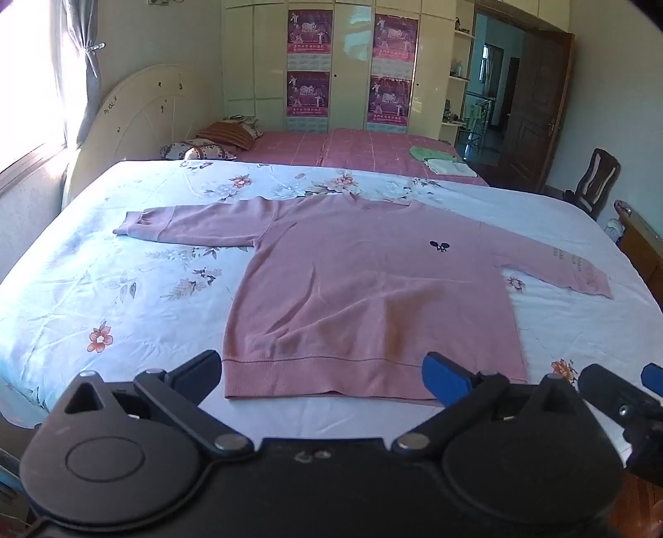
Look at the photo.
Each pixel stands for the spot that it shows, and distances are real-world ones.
Report the point-to-point distance between point (95, 78) and point (514, 171).
~3.93 meters

What's the depth to point (499, 253)?
~0.62 meters

From this vantage point, how far off is point (212, 128)?
~1.90 meters

Work out how far point (212, 128) is from point (523, 69).
~3.47 meters

How far away from the viewer does point (514, 171) sit?
~3.00 meters

